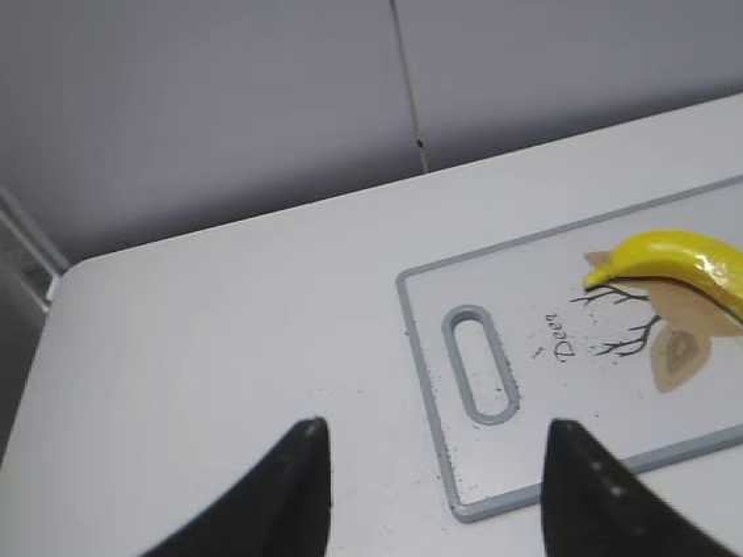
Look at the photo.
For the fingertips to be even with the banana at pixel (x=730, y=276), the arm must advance 33.4 centimetres.
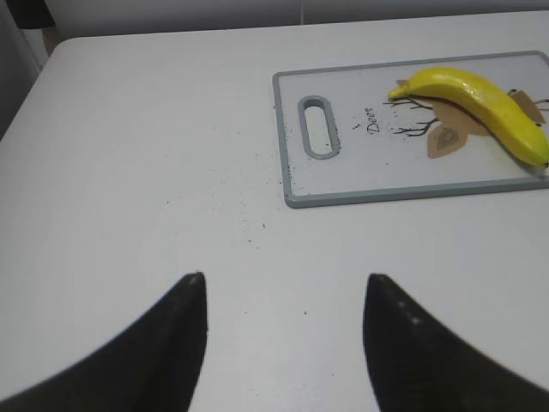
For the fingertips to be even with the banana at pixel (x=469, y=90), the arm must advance 38.5 centimetres.
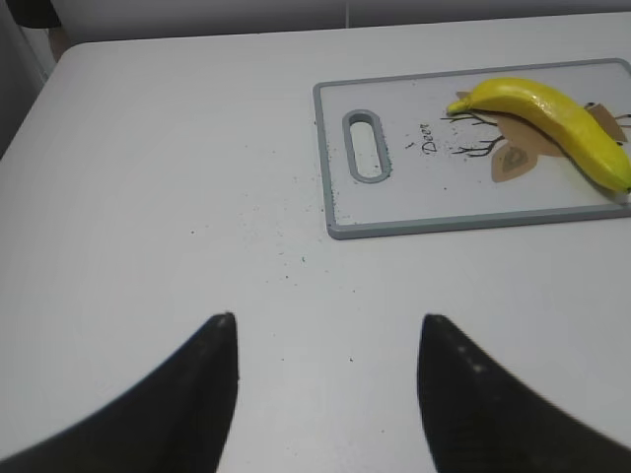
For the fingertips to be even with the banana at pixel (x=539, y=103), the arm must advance 38.5 centimetres.
